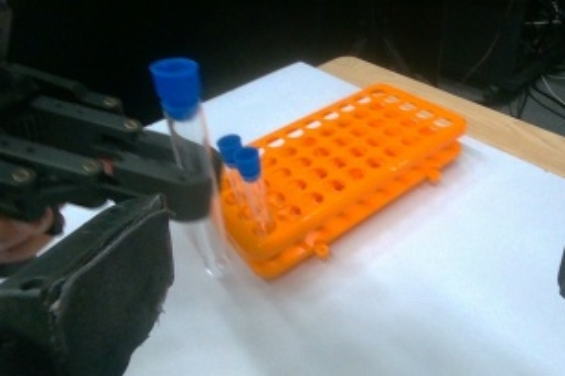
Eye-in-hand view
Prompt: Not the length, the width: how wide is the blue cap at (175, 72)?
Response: 1.5 centimetres.

